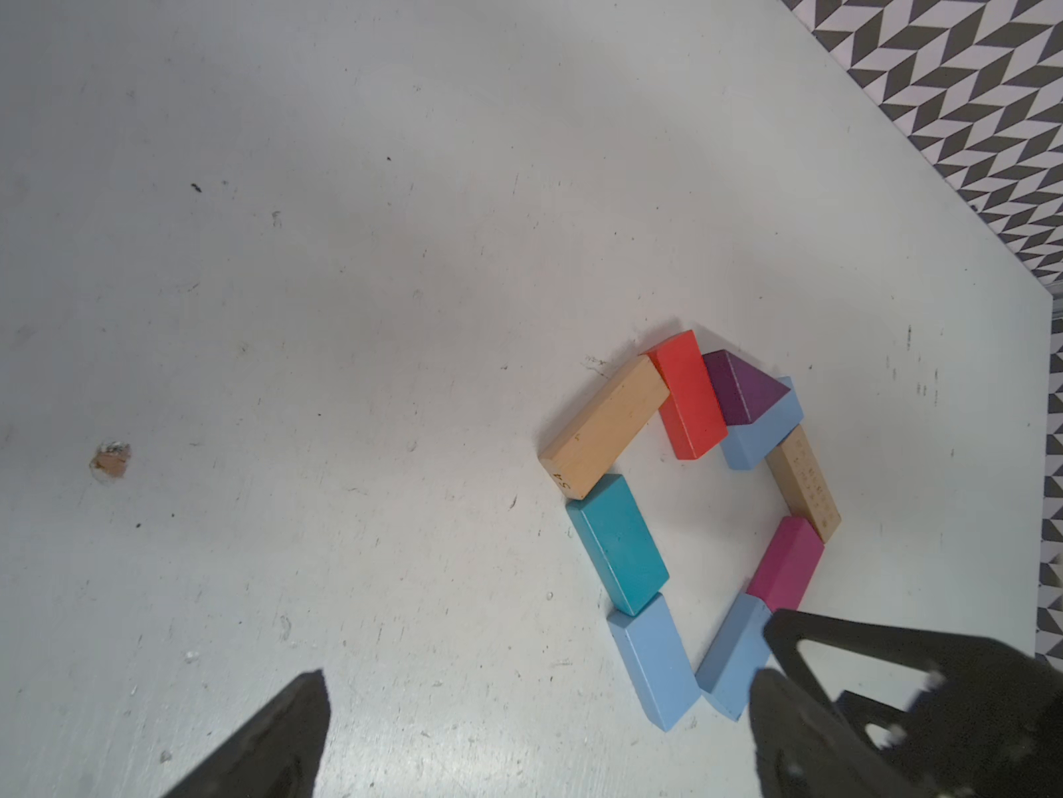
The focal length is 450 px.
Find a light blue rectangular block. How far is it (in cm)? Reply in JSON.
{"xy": [753, 439], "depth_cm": 26.7}
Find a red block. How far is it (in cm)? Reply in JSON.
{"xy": [691, 411], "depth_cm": 24.6}
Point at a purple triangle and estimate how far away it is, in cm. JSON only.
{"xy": [749, 392], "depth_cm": 24.8}
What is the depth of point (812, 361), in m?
0.328
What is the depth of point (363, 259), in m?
0.186
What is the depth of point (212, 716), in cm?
15.5
